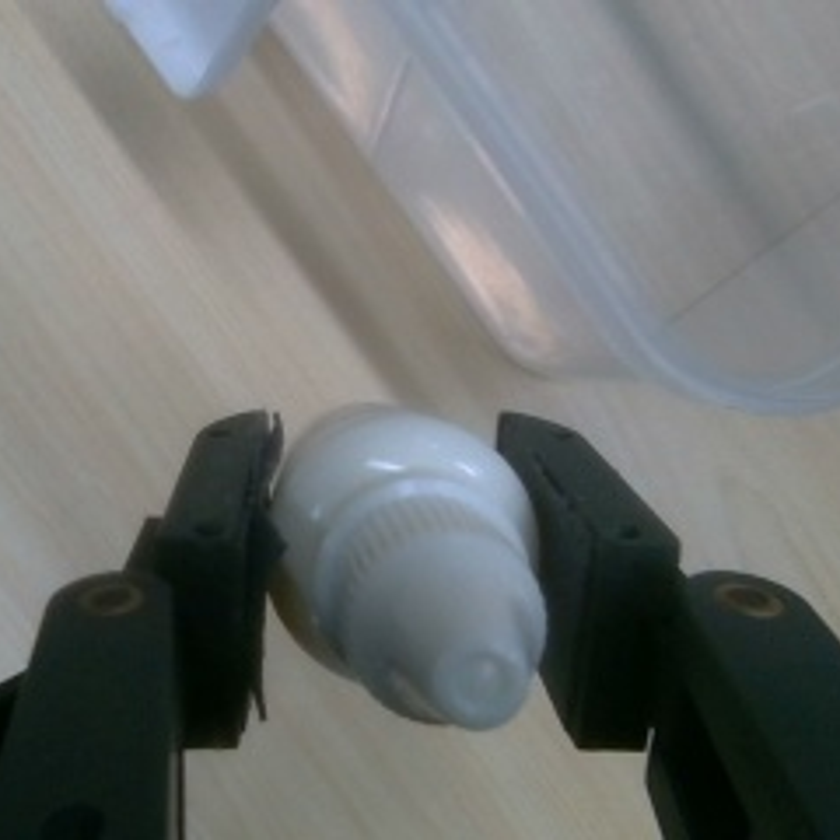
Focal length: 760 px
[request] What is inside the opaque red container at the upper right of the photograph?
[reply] The container at the upper right is not opaque red but clear and colourless, and no contents are visible in the part of it that is shown.
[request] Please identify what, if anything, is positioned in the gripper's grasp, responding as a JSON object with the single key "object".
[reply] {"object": "white plastic bottle with a tapered cap"}
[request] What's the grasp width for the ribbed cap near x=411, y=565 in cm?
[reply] 2.0cm.
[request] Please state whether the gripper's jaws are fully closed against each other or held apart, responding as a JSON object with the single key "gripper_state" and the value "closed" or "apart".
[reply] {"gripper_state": "apart"}
